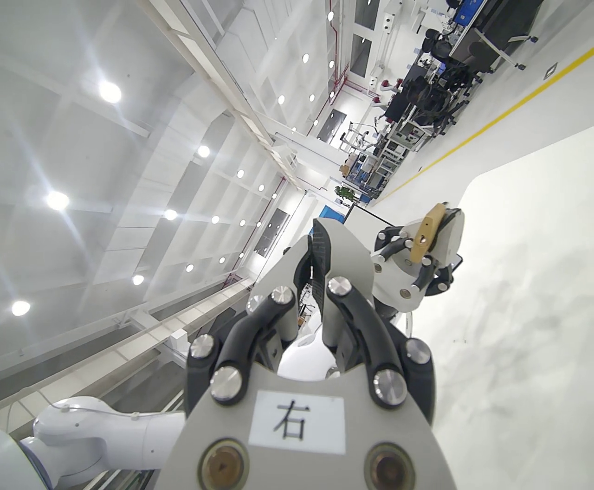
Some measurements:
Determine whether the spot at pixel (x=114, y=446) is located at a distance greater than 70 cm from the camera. No.
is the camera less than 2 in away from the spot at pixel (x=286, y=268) No.
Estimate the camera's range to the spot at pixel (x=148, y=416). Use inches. 15.6 in.
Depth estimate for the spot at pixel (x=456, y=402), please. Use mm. 283 mm.
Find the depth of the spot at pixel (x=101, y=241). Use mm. 3566 mm.
